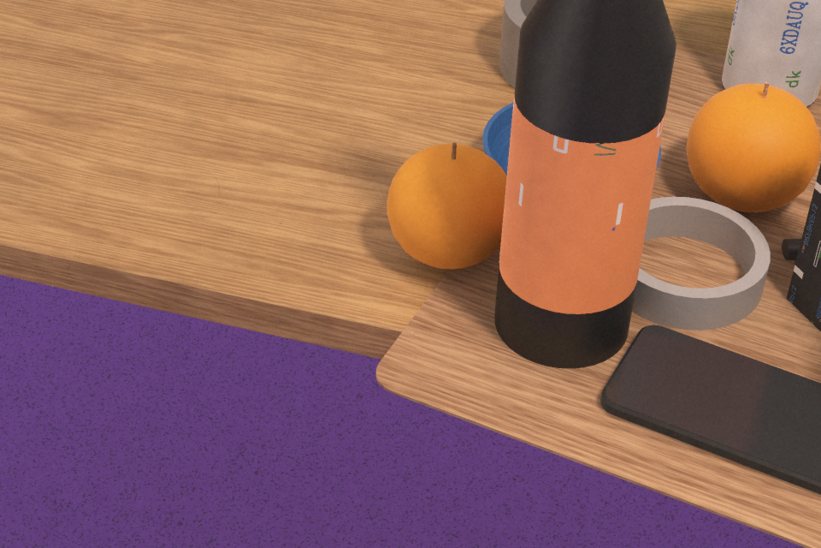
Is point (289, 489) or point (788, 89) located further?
point (289, 489)

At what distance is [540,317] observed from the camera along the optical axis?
0.809 metres

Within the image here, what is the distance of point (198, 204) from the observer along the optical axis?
3.058 ft

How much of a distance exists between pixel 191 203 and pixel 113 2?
0.252 meters

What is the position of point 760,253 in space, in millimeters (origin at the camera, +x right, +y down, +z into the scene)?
(202, -12, 871)

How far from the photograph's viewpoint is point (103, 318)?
212.8 cm

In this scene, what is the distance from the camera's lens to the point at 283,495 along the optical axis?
188.8 cm

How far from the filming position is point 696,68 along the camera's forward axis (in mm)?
1066

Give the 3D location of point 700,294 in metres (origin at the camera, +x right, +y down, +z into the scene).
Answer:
(0.161, 0.012, 0.841)

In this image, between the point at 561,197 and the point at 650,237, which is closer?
the point at 561,197

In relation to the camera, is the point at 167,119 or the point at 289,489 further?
the point at 289,489

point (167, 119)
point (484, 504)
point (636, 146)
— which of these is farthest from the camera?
point (484, 504)

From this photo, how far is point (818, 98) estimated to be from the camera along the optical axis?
104.2cm

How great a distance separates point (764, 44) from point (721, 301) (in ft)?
0.752

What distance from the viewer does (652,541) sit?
1.850 meters

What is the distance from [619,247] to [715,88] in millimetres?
308

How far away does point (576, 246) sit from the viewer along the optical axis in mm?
772

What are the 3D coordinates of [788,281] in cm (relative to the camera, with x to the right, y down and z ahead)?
(22.2, 0.4, 89.0)

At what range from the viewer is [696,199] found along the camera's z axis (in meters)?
0.909

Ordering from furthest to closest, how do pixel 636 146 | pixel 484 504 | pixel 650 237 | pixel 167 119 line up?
pixel 484 504 → pixel 167 119 → pixel 650 237 → pixel 636 146

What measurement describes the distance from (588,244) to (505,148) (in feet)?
0.657

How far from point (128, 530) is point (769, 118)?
1.166 metres

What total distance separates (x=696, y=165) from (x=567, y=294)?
6.78 inches
